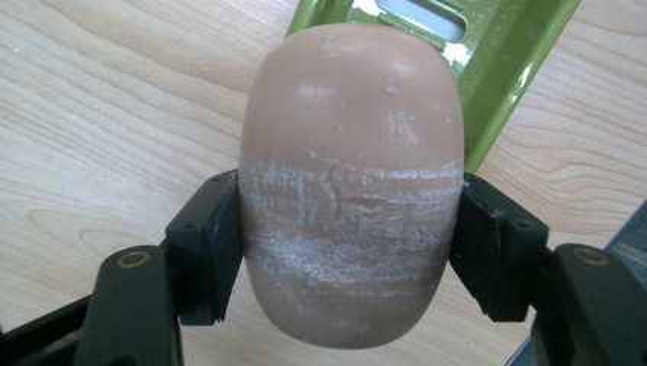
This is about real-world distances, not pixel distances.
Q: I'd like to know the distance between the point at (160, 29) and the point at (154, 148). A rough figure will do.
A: about 6 cm
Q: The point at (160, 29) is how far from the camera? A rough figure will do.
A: about 15 cm
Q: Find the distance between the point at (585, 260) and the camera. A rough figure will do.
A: about 6 cm
